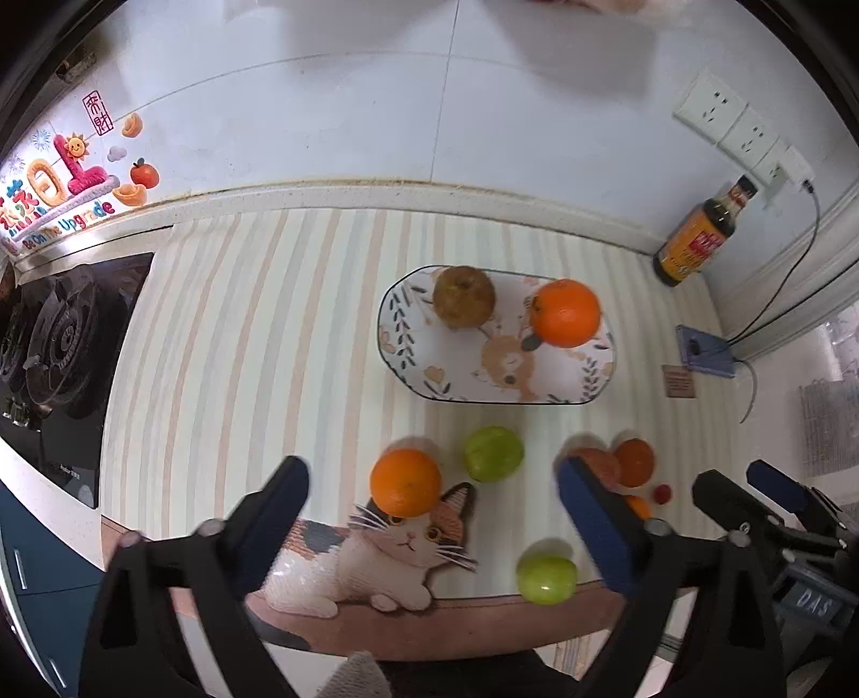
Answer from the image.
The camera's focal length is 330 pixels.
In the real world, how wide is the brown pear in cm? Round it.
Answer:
Looks like 6 centimetres.
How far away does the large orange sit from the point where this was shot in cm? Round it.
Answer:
Depth: 31 centimetres.
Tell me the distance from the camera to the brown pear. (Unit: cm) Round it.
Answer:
I'd say 31 centimetres.
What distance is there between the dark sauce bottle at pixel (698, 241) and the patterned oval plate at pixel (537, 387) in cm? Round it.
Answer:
approx 34 centimetres
